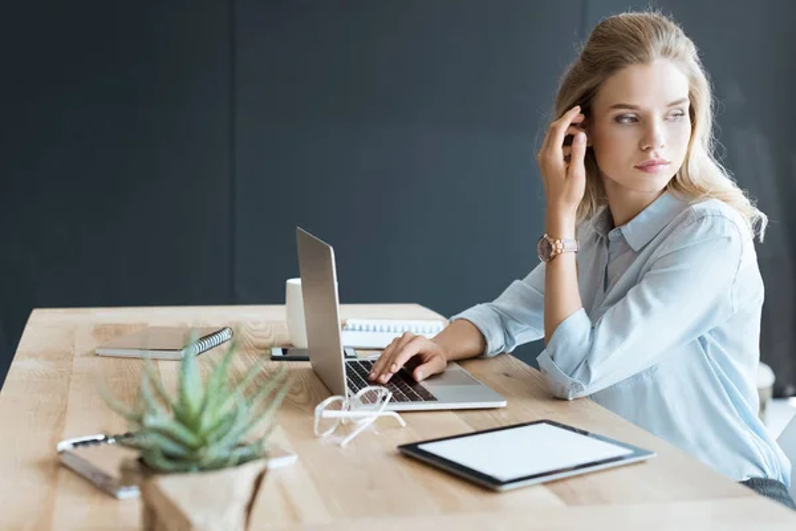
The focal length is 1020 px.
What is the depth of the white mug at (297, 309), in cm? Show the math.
Edge pixels: (291, 278), (298, 348)
Real size ≈ 14.1 cm
Size in pixels = √((298 − 291)² + (348 − 278)²) = 70 px
Depth = focal length × real size ÷ size in pixels = 1020 × 14.1 ÷ 70 = 205.5 cm
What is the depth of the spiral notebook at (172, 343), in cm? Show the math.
Edge pixels: (100, 345), (221, 344)
Real size ≈ 23.7 cm
Size in pixels = √((221 − 100)² + (345 − 344)²) = 121 px
Depth = focal length × real size ÷ size in pixels = 1020 × 23.7 ÷ 121 = 199.8 cm
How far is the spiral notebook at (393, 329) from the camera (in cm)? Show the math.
Edge pixels: (341, 327), (443, 329)
Real size ≈ 22.2 cm
Size in pixels = √((443 − 341)² + (329 − 327)²) = 102 px
Depth = focal length × real size ÷ size in pixels = 1020 × 22.2 ÷ 102 = 222.0 cm
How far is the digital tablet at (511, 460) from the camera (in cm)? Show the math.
Edge pixels: (398, 447), (654, 455)
Real size ≈ 32.5 cm
Size in pixels = √((654 − 398)² + (455 − 447)²) = 256 px
Depth = focal length × real size ÷ size in pixels = 1020 × 32.5 ÷ 256 = 129.5 cm
